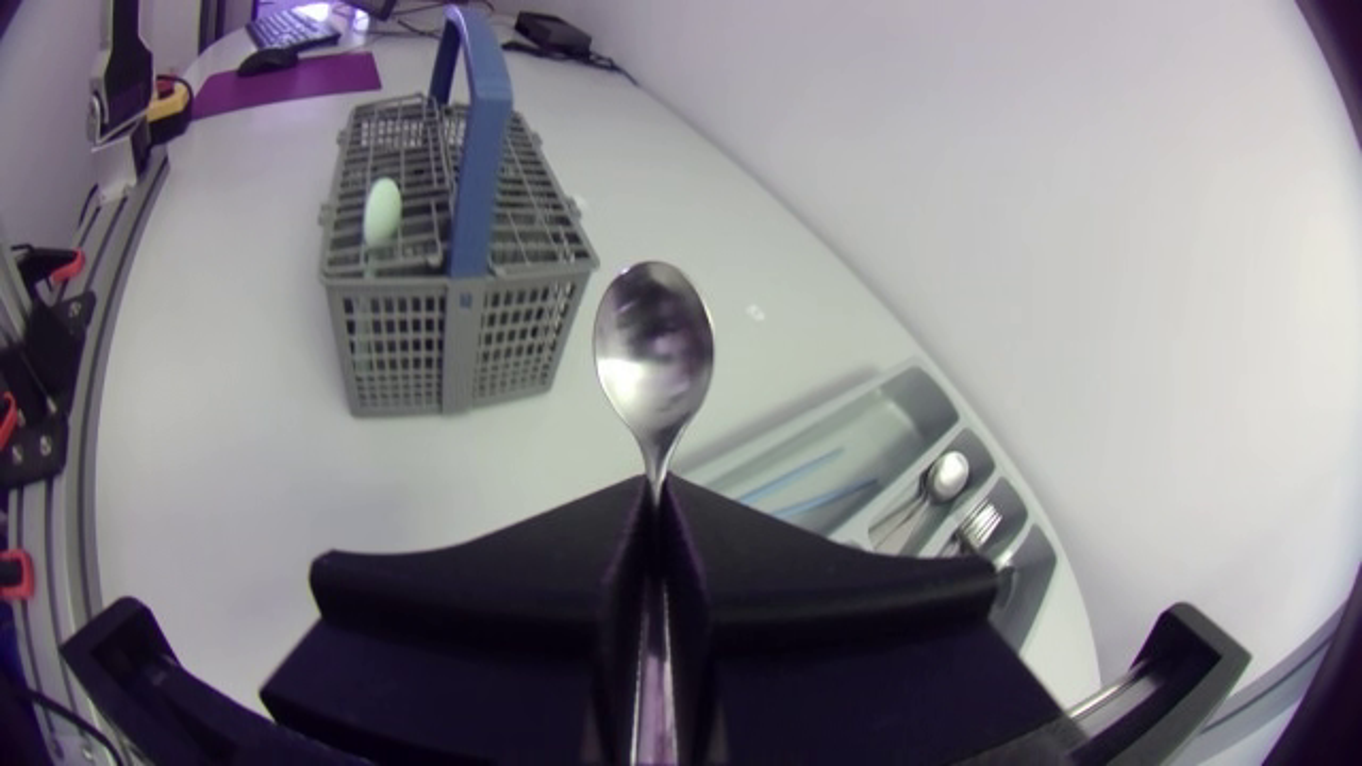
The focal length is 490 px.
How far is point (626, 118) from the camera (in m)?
0.779
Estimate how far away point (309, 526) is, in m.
0.208
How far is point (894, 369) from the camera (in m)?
0.429
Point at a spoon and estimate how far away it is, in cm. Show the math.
Location: (654, 332)
Opposite edges: (604, 390), (710, 378)
Apparent size = √((710 - 604)² + (390 - 378)²) = 107 px
Real size ≈ 2.4 cm
Depth = focal length · real size / apparent size = 490 · 2.4 / 107 = 11.0 cm
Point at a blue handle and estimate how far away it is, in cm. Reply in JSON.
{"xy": [471, 32], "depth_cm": 18.7}
